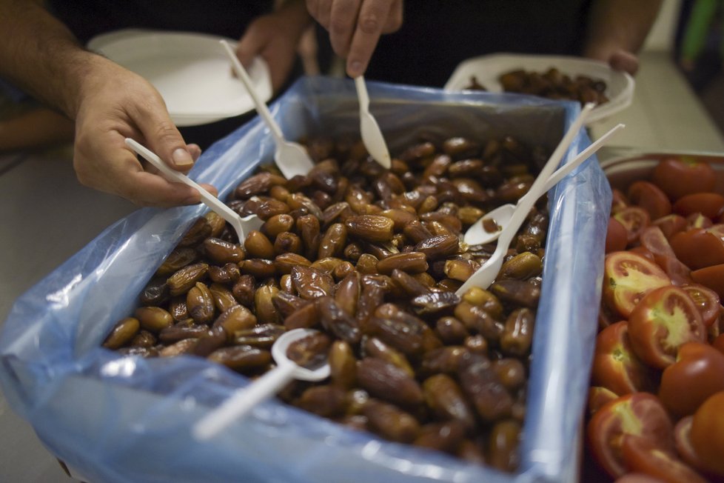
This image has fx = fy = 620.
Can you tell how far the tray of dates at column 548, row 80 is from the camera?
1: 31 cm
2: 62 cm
2
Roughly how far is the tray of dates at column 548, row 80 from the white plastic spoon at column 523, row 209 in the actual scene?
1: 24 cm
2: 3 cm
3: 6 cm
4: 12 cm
1
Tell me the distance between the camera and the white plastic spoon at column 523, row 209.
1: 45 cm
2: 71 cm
1
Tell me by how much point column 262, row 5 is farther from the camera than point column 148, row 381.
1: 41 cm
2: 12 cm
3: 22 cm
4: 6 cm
1
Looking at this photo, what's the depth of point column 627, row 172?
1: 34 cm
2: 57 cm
2
